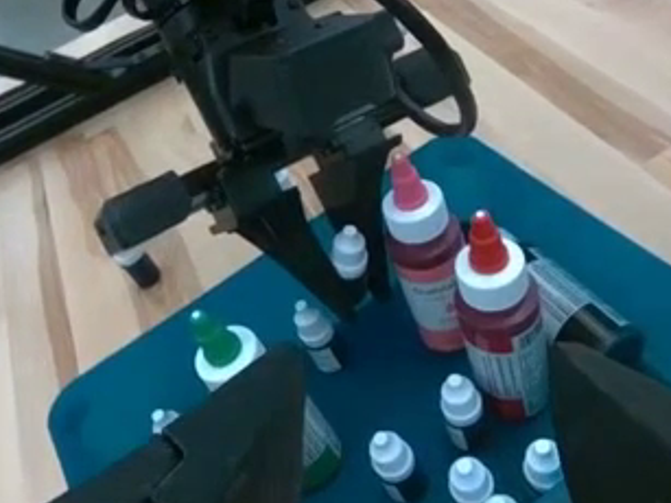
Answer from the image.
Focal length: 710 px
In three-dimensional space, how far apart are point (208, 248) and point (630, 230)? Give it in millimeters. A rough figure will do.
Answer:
266 mm
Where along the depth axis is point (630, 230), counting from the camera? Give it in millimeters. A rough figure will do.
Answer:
384 mm
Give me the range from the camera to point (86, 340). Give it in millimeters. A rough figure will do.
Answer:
460 mm
